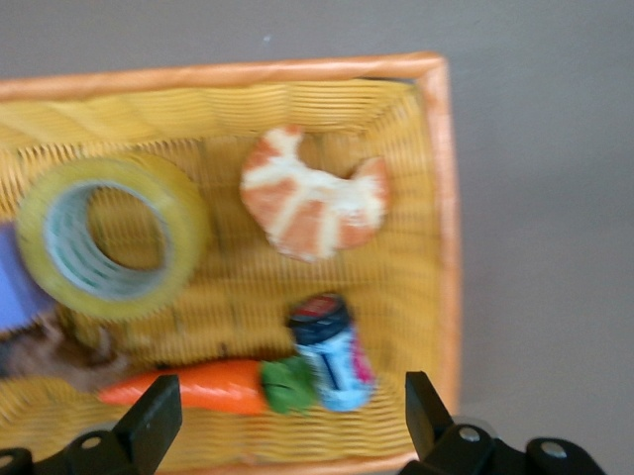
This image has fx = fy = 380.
range to the spot at pixel (82, 196) (cm) = 26
range to the spot at pixel (417, 177) (cm) = 24
range to the spot at pixel (236, 170) (cm) = 28
range to the spot at pixel (70, 196) (cm) = 25
range to the spot at pixel (412, 115) (cm) = 23
